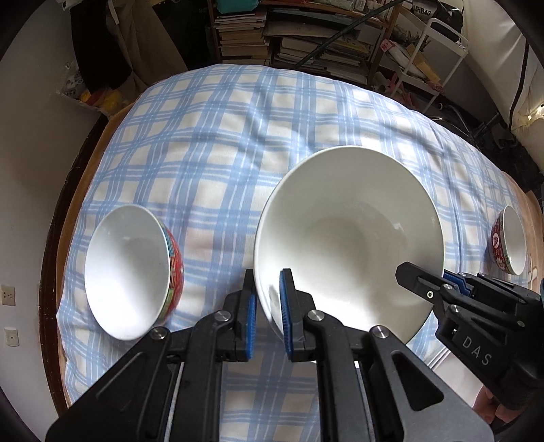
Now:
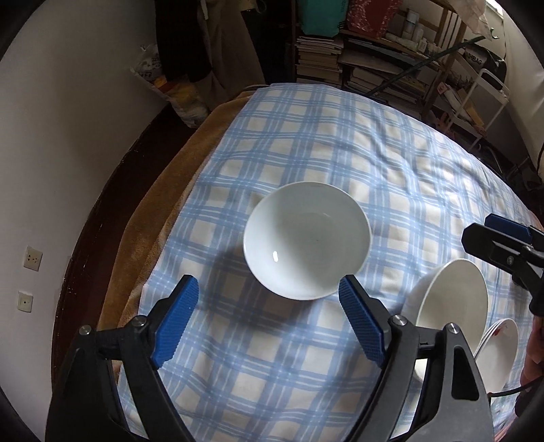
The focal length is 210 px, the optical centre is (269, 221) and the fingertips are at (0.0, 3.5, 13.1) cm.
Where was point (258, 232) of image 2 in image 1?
[99, 266]
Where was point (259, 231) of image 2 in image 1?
[100, 265]
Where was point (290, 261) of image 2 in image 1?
[135, 290]
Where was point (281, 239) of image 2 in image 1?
[124, 269]
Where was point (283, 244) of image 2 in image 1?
[125, 274]
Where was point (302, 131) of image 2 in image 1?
[164, 130]
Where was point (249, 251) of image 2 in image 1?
[89, 287]
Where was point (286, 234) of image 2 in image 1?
[128, 262]
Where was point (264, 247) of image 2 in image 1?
[107, 282]
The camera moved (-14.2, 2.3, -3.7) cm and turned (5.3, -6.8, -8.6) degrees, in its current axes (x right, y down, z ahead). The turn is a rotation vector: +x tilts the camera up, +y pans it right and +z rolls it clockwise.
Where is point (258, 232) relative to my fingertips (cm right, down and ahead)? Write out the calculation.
Match in image 1: (99, 266)
Lens distortion: too large to triangulate
Depth ≈ 20.0 cm
Right of the camera = (x − centre x) × depth / focal length = (258 − 269) × 20.0 / 210 = -1.0 cm
Down from the camera = (y − centre y) × depth / focal length = (232 − 221) × 20.0 / 210 = 1.0 cm
From the fingertips = (right, down, depth) − fingertips = (-1.0, 1.0, 20.0) − (0.0, 3.5, 13.1) = (-1.0, -2.5, 6.9) cm
Between the fingers? no
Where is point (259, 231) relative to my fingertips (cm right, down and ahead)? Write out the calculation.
Match in image 1: (100, 265)
Lens distortion: too large to triangulate
Depth ≈ 20.0 cm
Right of the camera = (x − centre x) × depth / focal length = (259 − 269) × 20.0 / 210 = -1.0 cm
Down from the camera = (y − centre y) × depth / focal length = (231 − 221) × 20.0 / 210 = 1.0 cm
From the fingertips = (right, down, depth) − fingertips = (-1.0, 1.0, 20.0) − (0.0, 3.5, 13.1) = (-1.0, -2.5, 6.9) cm
Between the fingers? no
